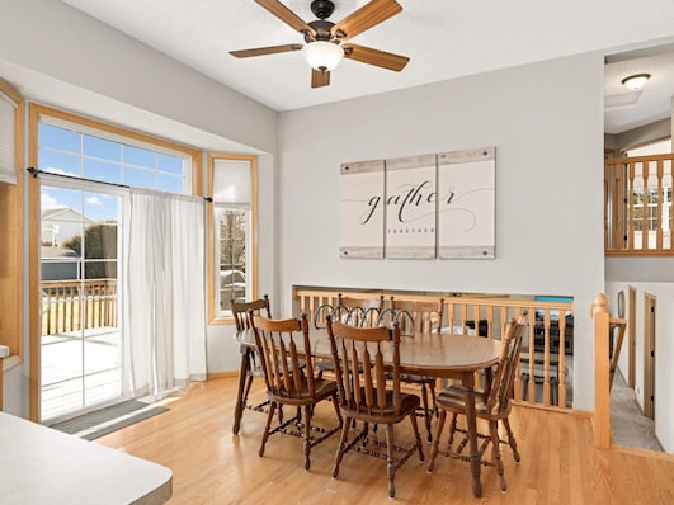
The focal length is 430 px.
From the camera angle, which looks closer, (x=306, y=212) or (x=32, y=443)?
(x=32, y=443)

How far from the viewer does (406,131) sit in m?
4.26

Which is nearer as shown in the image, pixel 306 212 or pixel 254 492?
pixel 254 492

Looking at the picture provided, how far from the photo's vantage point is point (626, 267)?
143 inches

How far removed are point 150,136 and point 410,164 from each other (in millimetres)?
2518

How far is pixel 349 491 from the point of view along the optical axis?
8.03ft

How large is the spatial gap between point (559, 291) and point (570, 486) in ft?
5.35

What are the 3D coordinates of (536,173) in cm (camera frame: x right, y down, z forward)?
(174, -69, 367)

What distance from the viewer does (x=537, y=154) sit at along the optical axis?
366 centimetres

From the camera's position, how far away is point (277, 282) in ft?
16.4

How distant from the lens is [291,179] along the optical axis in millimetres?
4947

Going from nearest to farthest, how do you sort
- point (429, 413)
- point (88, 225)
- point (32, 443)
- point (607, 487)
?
point (32, 443), point (607, 487), point (429, 413), point (88, 225)

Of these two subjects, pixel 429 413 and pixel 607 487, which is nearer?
pixel 607 487

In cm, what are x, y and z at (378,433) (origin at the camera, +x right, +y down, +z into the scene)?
(31, 133, 317)

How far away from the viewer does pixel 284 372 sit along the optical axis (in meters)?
2.80

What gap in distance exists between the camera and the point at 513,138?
12.4 ft

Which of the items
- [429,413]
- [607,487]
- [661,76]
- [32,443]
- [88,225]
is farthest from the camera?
[661,76]

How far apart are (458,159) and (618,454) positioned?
103 inches

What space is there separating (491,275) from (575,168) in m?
1.15

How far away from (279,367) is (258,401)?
118 centimetres

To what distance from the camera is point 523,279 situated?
373cm

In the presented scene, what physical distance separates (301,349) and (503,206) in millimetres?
2201

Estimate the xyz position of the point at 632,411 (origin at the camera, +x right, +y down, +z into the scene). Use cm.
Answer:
(446, 240, 629)
